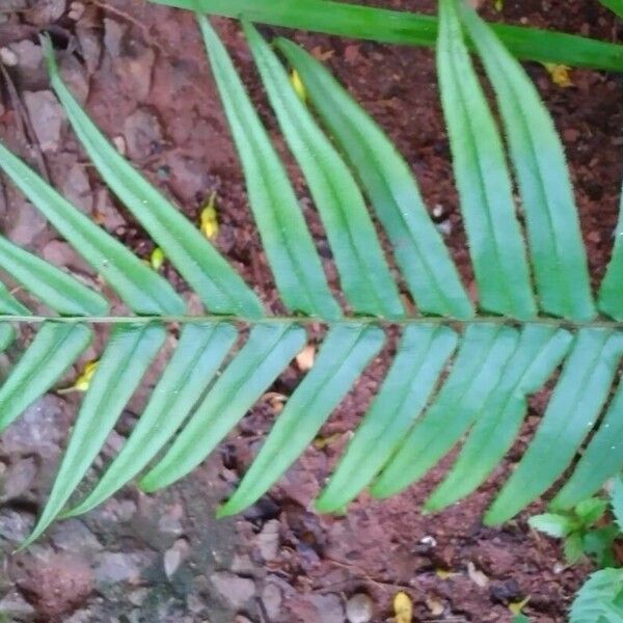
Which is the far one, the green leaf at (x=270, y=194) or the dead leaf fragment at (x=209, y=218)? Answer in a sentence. The dead leaf fragment is the more distant one.
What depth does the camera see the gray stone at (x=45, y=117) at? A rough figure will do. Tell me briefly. 40cm from the camera.
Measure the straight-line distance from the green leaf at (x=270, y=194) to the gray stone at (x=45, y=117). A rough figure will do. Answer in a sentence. My estimate is 12cm.
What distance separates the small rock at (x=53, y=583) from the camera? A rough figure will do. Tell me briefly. 40cm from the camera.
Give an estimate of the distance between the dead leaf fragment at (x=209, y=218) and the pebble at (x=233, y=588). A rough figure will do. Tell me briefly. Close to 11cm.
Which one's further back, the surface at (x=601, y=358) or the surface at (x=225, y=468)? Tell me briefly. The surface at (x=225, y=468), by depth.
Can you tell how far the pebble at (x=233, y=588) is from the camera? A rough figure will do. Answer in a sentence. The camera is 40cm from the pebble at (x=233, y=588).
